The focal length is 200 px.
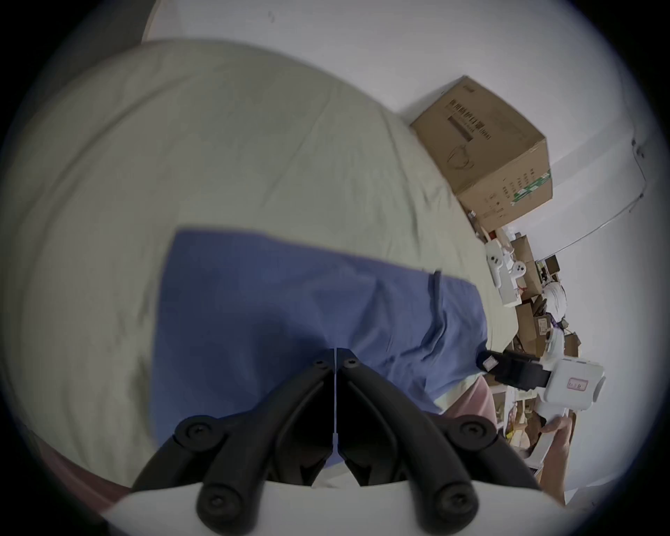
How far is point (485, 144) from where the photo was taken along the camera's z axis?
54.5 cm

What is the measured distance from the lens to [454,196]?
0.651 metres

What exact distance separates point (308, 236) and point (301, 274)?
0.138 feet

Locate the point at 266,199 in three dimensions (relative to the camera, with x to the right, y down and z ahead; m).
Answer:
(-0.065, -0.065, 0.173)

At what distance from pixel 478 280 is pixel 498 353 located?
0.292 meters

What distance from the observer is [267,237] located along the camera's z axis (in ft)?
0.515

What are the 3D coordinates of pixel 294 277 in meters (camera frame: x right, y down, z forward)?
(-0.033, 0.007, 0.157)

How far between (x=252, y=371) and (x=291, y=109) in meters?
0.383

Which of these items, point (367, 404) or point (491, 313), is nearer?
point (367, 404)

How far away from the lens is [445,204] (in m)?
0.505

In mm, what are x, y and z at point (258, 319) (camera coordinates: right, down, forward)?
(-53, 35, 128)

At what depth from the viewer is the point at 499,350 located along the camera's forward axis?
399 millimetres

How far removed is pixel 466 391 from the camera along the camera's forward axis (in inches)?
10.25

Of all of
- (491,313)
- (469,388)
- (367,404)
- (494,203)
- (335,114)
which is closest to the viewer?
(367,404)

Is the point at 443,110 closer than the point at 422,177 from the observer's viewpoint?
No

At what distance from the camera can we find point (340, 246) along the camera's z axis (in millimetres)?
201

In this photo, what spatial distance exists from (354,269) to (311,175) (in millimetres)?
126

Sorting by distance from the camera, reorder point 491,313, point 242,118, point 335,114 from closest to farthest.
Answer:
point 242,118
point 335,114
point 491,313

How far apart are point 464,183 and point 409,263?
0.652 meters

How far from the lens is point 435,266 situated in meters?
0.306

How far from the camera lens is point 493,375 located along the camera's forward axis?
0.204 meters

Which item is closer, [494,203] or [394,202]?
[394,202]

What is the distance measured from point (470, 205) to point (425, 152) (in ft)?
1.001
